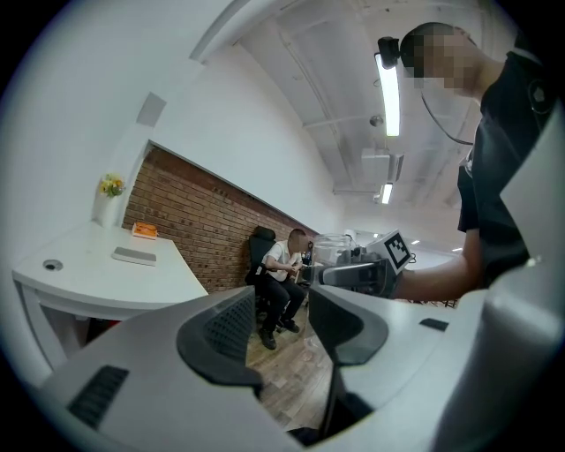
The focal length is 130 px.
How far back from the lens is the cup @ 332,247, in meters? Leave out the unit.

0.196

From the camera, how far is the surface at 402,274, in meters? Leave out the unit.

0.179

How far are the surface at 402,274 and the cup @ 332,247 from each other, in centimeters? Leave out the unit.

14.3

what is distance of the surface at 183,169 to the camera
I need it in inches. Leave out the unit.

38.2

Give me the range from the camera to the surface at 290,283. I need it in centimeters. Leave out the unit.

147.1

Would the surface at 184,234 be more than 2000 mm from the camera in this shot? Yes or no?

no

